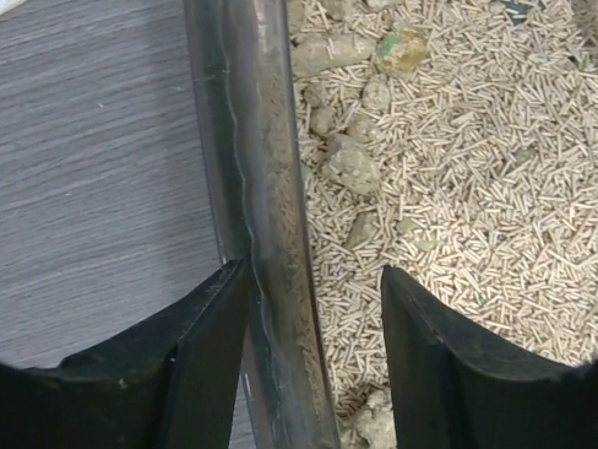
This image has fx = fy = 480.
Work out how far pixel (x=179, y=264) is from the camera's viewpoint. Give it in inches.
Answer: I'd estimate 8.7 inches.
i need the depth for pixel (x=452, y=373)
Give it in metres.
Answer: About 0.072 metres from the camera.
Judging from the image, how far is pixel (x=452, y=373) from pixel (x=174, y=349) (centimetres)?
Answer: 4.5 centimetres
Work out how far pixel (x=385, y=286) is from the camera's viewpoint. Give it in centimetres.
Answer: I'd say 13.7 centimetres.
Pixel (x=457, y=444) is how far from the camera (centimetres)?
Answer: Somewhere near 6.9 centimetres.
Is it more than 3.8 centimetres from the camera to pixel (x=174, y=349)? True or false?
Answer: True
